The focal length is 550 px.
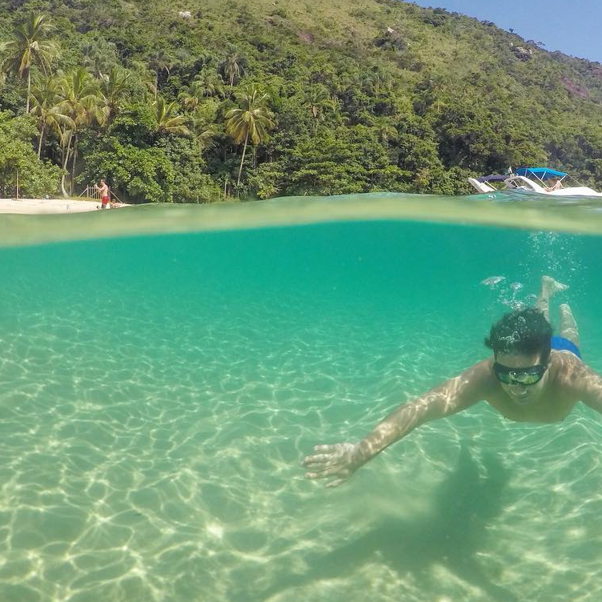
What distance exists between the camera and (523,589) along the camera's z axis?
4.27 metres

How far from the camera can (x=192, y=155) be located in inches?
1616

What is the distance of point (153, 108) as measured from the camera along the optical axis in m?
39.6

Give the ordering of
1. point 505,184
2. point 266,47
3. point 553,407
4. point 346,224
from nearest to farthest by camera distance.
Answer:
point 553,407, point 346,224, point 505,184, point 266,47

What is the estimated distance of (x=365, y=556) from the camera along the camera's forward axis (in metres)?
4.64

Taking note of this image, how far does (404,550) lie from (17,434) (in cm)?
469

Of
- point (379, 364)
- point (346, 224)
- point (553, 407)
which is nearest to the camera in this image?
point (553, 407)

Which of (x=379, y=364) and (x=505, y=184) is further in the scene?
(x=505, y=184)

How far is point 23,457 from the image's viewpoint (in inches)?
248

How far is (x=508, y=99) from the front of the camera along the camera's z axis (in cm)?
6407

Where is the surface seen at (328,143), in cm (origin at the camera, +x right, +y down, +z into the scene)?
(210, -1191, 4081)

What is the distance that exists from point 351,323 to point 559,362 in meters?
10.8

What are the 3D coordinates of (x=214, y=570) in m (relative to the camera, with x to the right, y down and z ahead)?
(-0.65, 2.06, 4.58)

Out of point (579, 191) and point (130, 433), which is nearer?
point (130, 433)

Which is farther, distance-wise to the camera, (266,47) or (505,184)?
(266,47)

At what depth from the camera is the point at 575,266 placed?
1249 inches

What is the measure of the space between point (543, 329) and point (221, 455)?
420cm

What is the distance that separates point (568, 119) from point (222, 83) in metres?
42.6

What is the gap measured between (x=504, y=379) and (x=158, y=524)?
333 centimetres

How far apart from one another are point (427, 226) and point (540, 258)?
886 centimetres

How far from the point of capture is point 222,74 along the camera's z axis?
56237 millimetres

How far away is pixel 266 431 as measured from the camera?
23.3 feet

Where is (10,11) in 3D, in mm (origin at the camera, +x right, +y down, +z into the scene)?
(-36530, -36709, 70422)
